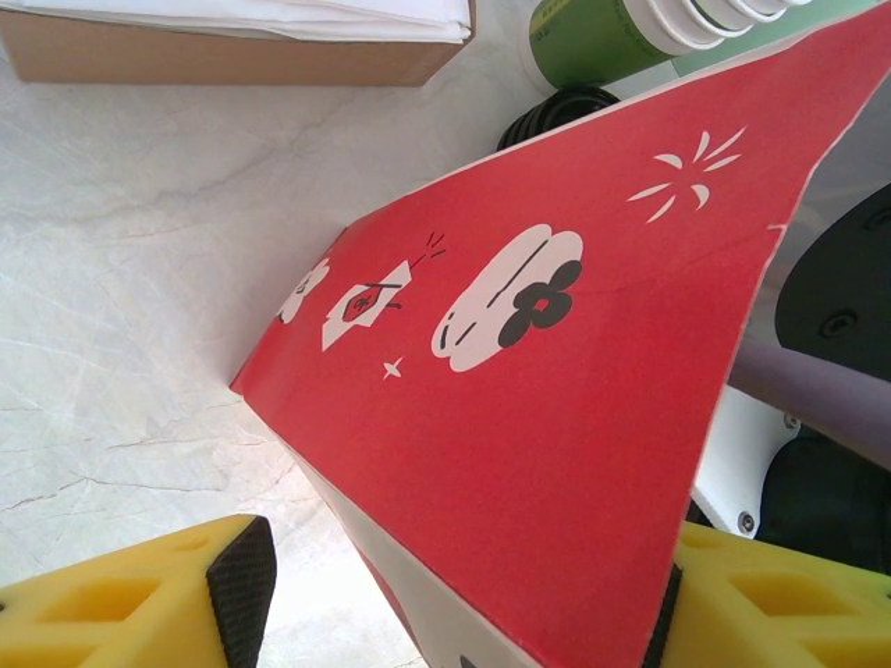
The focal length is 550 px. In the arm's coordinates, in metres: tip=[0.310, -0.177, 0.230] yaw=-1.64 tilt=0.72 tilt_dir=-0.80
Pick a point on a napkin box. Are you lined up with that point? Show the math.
Napkin box: pixel (48, 48)
Spot straight below the gripper: (226, 428)
Gap right in the image ≈ -0.075 m
Gap up in the image ≈ 0.157 m
Image right, in the arm's axes = (cos(yaw), sin(yaw)) = (cos(-1.64), sin(-1.64)) = (-0.069, -0.998)
Image up, in the arm's axes = (-sin(yaw), cos(yaw)) = (0.998, -0.069)
Move = gap right · image right + gap up · image up = -0.075 · (-0.069, -0.998) + 0.157 · (0.998, -0.069) = (0.162, 0.064) m
New position = tip + move = (0.310, -0.177) + (0.162, 0.064) = (0.472, -0.113) m
Length of the move = √(0.162² + 0.064²) = 0.174 m
Lined up (within 0.02 m)? 0.174 ≥ 0.02, so no
